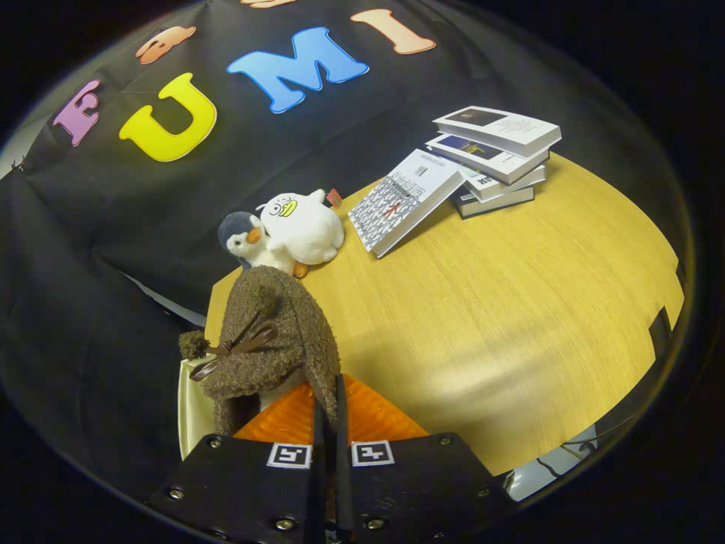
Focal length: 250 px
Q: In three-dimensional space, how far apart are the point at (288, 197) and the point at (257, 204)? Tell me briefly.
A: I get 0.29 m.
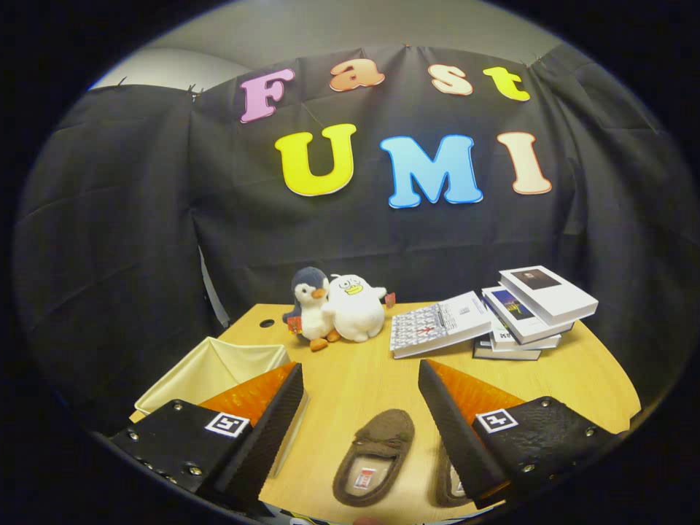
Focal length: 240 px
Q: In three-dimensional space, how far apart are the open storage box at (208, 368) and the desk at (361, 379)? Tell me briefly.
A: I get 0.32 m.
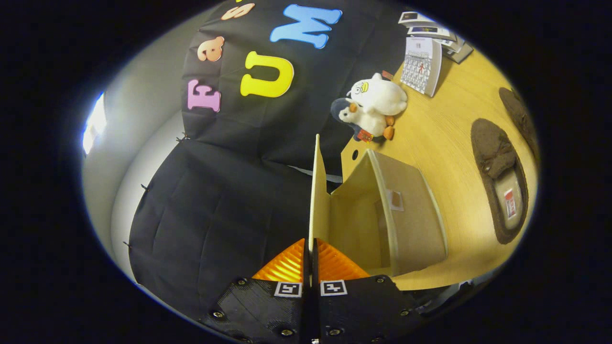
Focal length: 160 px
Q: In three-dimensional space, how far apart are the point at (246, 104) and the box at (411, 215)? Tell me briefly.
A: I get 0.92 m.
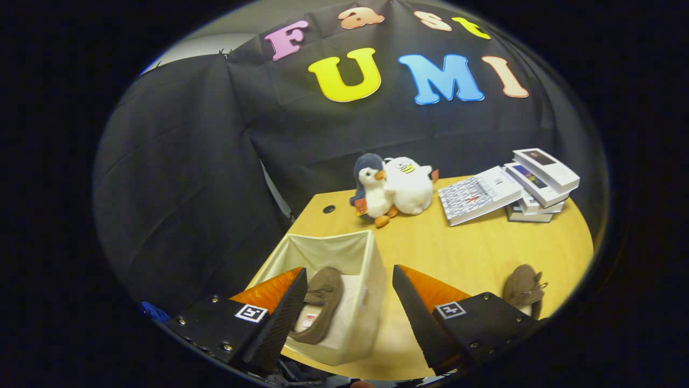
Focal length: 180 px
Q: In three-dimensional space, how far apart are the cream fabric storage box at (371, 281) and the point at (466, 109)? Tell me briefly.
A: I get 0.80 m.
